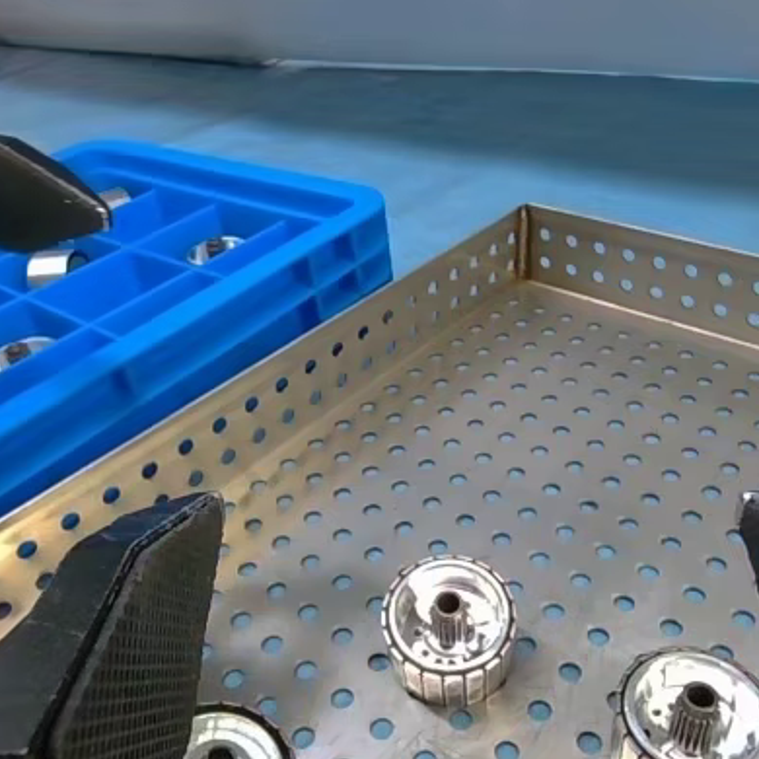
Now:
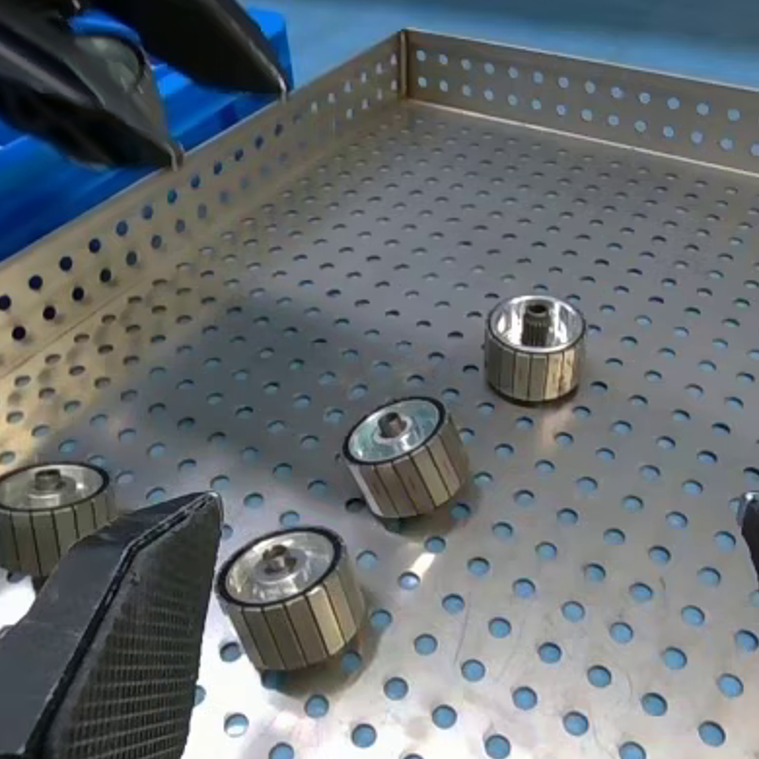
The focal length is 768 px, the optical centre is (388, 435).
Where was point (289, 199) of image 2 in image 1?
[365, 420]
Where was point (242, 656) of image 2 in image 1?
out of view
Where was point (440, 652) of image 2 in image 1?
out of view
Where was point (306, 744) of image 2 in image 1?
out of view
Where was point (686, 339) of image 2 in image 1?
out of view
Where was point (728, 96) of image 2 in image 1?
out of view
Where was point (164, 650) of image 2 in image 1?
on the gripper
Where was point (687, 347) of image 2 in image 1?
out of view
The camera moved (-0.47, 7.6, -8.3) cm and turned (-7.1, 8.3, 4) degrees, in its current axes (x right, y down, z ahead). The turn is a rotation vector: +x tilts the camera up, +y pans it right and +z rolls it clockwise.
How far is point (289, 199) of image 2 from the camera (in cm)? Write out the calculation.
Match in image 1: (365, 420)
Lens distortion: small
Without the rotation = (365, 420) rotated by (7.1, -8.3, -4) degrees = (247, 329)
Disparity in y = 329 − 199 = 130 px
Pixels from centre = 329 − 435 = -106 px
Depth = (focal length × move down − pixels from centre × move ahead) / disparity = (768 × 7.6 − (-106) × (-8.3)) / 130 = (5836.8 − 879.8) / 130 = 4957 / 130 = 38.1 cm
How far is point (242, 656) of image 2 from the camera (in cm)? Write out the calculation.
Match in image 1: out of view, so can't triangulate
Estimated depth ≈ 20.6 cm
